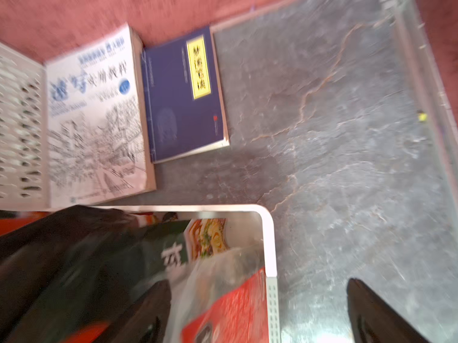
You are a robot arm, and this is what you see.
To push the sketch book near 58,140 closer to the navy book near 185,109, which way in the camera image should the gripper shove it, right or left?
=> Right.
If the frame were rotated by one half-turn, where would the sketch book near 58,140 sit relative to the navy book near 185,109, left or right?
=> Right.
